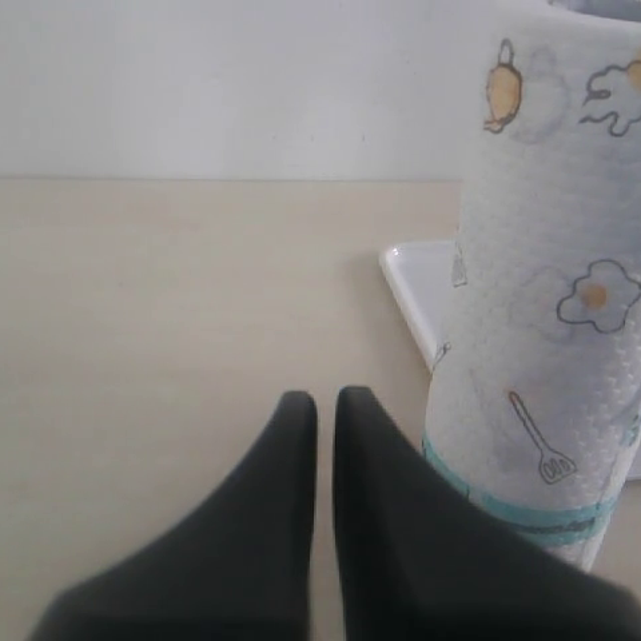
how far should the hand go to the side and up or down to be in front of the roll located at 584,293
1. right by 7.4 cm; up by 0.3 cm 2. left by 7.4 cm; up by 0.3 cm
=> 1
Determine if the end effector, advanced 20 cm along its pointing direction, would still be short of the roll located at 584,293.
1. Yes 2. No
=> 2
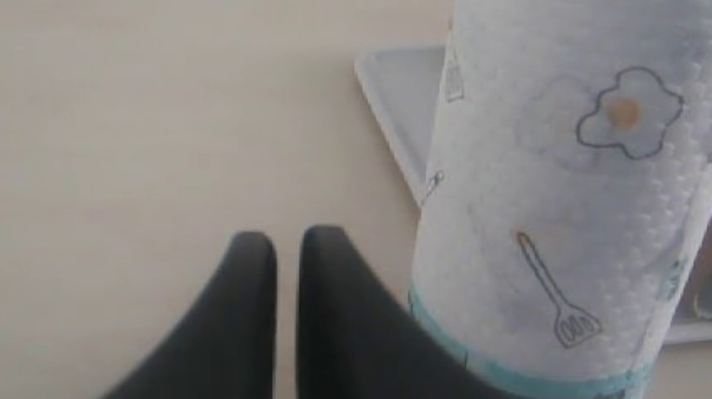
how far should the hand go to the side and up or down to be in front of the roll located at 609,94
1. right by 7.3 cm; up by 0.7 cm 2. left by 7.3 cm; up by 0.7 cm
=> 1
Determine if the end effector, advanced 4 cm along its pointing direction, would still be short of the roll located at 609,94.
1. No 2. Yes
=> 2
